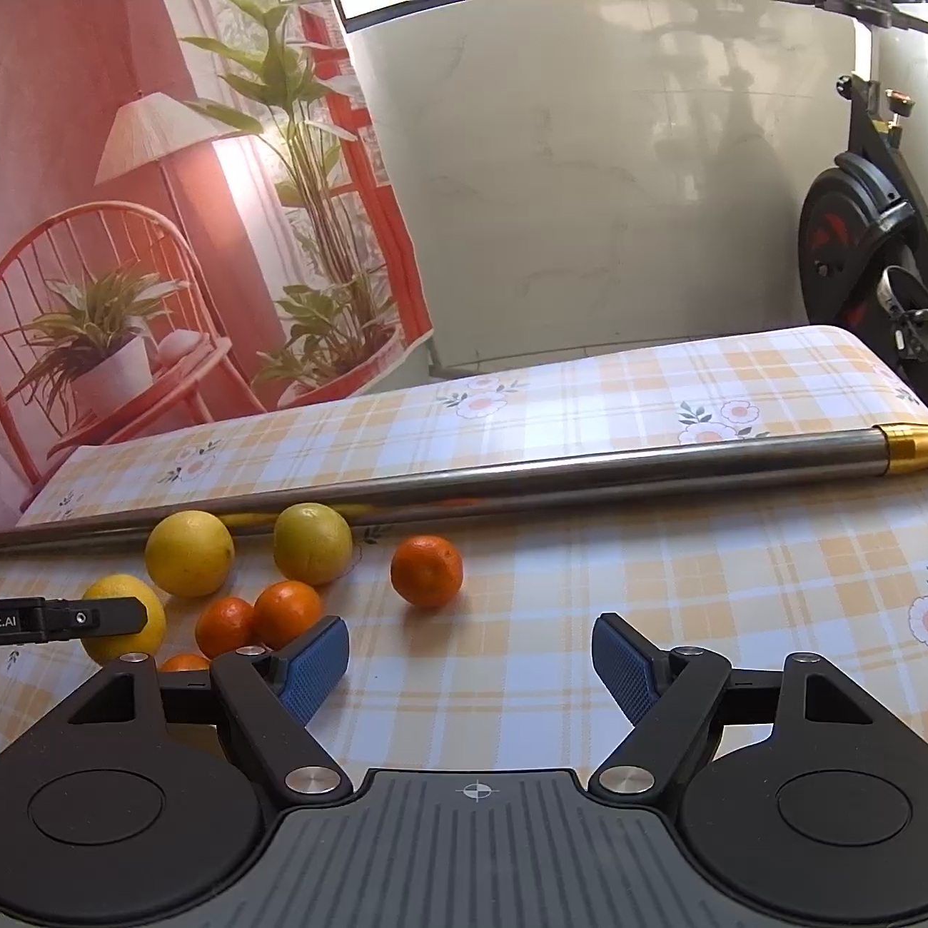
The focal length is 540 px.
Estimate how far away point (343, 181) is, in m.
0.917
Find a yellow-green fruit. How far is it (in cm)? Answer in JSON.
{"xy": [188, 546], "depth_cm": 28.5}
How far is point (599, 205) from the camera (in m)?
1.118
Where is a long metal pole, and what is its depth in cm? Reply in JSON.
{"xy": [881, 449], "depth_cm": 23.2}
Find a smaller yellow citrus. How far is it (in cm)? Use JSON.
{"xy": [124, 587], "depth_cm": 23.9}
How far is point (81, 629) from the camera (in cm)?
19.2
